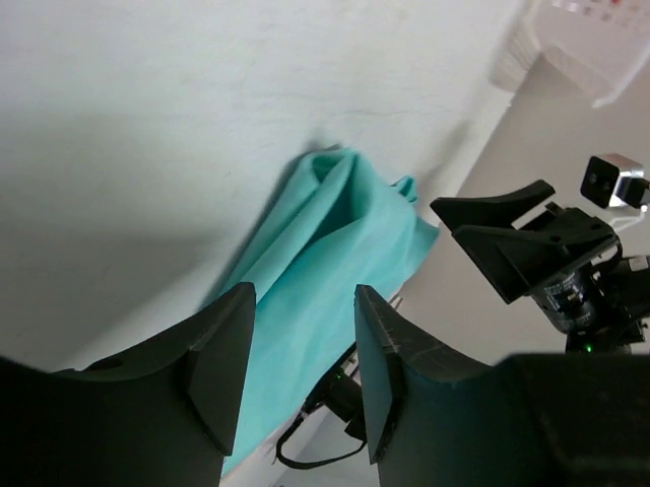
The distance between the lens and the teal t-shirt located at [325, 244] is 8 in.
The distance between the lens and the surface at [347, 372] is 27 in.
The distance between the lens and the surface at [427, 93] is 10 in.
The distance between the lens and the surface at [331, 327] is 11 in.
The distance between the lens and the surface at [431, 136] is 13 in.
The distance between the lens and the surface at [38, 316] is 4 in.
